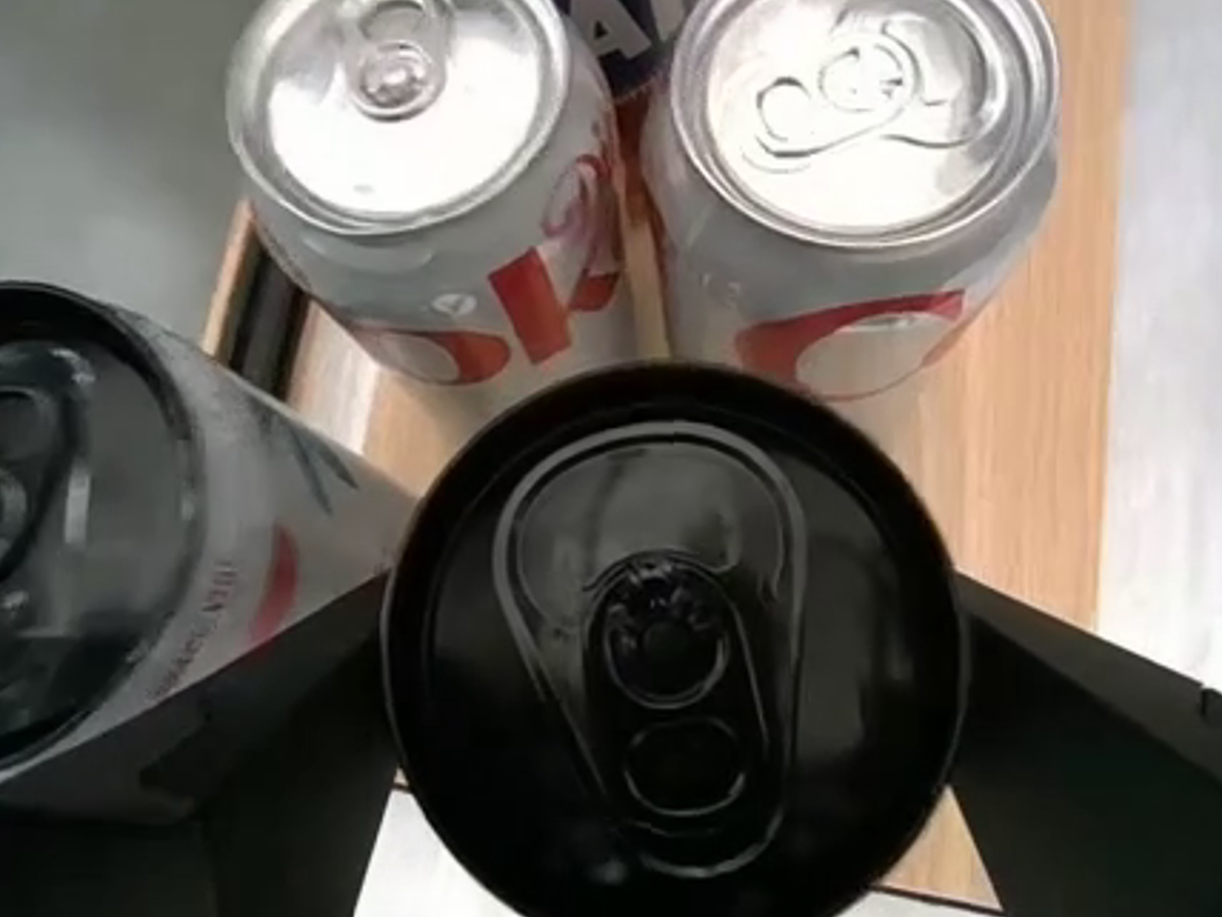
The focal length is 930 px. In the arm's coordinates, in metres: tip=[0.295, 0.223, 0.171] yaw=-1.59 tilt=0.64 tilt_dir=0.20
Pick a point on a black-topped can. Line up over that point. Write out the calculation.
Black-topped can: pixel (678, 652)
Where the gripper would land: (653, 611)
Offset right in the picture ≈ 0.004 m
Offset up in the picture ≈ -0.007 m
Picture right, in the arm's axes = (cos(yaw), sin(yaw)) = (cos(-1.59), sin(-1.59)) = (-0.019, -1.000)
Picture up, in the arm's axes = (-sin(yaw), cos(yaw)) = (1.000, -0.019)
Move = offset right × picture right + offset up × picture up = 0.004 × (-0.019, -1.000) + (-0.007) × (1.000, -0.019) = (-0.007, -0.004) m
Goal = tip + move = (0.295, 0.223) + (-0.007, -0.004) = (0.288, 0.219) m
Length of the move = √((-0.007)² + (-0.004)²) = 0.008 m
Lined up to begin with (within 0.02 m)? 0.008 < 0.02, so yes
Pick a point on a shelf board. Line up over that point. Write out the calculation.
Shelf board: pixel (1063, 355)
Where the gripper would land: (653, 611)
Offset right in the picture ≈ 0.098 m
Offset up in the picture ≈ 0.076 m
Picture right, in the arm's axes = (cos(yaw), sin(yaw)) = (cos(-1.59), sin(-1.59)) = (-0.019, -1.000)
Picture up, in the arm's axes = (-sin(yaw), cos(yaw)) = (1.000, -0.019)
Move = offset right × picture right + offset up × picture up = 0.098 × (-0.019, -1.000) + 0.076 × (1.000, -0.019) = (0.074, -0.099) m
Goal = tip + move = (0.295, 0.223) + (0.074, -0.099) = (0.369, 0.124) m
Length of the move = √(0.074² + (-0.099)²) = 0.124 m
Lined up to begin with (within 0.02 m)? 0.124 ≥ 0.02, so no
